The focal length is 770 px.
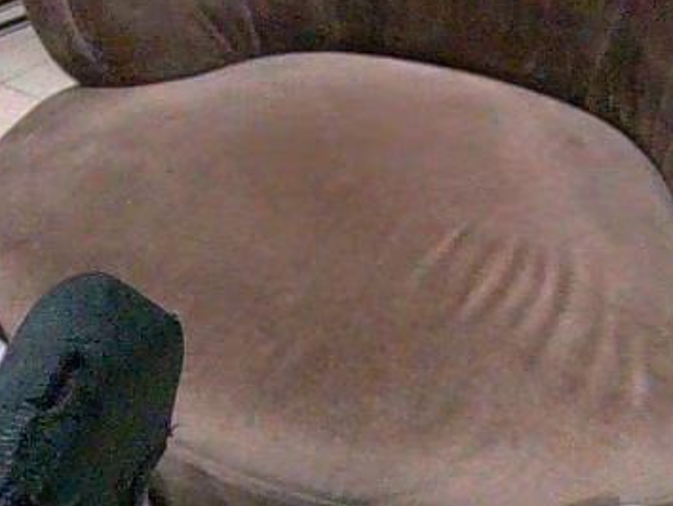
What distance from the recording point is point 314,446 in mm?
480

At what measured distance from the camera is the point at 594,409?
478mm

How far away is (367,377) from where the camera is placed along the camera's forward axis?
0.50 m

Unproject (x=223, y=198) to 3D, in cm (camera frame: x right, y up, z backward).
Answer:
(-8.9, 4.2, -62.0)

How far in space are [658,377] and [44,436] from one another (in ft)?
1.62

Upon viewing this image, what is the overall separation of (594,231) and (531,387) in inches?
6.63

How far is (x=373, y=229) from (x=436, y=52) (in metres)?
0.34

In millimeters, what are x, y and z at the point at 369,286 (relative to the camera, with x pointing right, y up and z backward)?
(24, -24, -542)

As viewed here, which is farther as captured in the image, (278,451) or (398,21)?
(398,21)

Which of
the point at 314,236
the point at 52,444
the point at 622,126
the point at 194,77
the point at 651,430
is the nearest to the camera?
the point at 52,444

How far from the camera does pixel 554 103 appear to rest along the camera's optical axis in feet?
2.54

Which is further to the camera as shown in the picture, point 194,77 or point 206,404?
point 194,77

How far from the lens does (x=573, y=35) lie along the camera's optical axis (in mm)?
738

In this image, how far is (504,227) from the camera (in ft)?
1.92

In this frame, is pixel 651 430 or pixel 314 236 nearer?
pixel 651 430

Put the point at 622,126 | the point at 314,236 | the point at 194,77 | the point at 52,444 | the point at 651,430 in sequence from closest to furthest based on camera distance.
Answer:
1. the point at 52,444
2. the point at 651,430
3. the point at 314,236
4. the point at 622,126
5. the point at 194,77

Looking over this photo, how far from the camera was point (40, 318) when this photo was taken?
0.283 ft

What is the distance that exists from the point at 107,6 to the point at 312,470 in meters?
0.55

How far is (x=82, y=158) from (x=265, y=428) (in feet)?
1.10

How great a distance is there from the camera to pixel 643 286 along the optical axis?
55.1cm

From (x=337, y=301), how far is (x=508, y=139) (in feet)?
0.87

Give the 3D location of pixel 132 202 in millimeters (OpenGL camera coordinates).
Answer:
(-165, 40, -634)

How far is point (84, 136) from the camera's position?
73.4 cm
